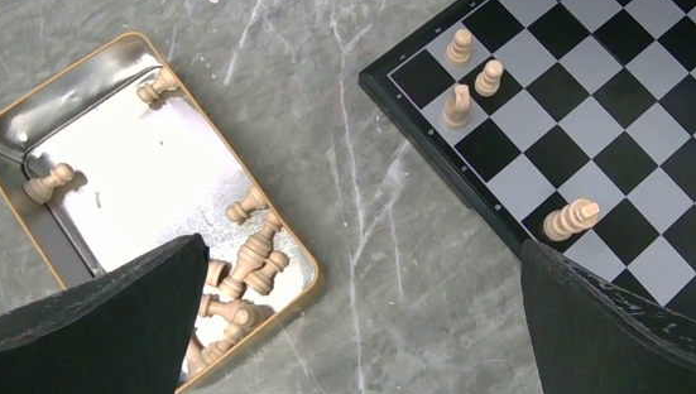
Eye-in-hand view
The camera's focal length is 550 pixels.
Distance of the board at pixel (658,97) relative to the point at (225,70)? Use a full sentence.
In the real scene, the point at (225,70) and the board at pixel (658,97) are separated by 11.5 in, point to point.
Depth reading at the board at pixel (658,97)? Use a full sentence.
Seen from the camera, the board at pixel (658,97) lies at a depth of 13.7 in.
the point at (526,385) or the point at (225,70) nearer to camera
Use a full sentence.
For the point at (526,385) versus the point at (225,70), closer to the camera is the point at (526,385).
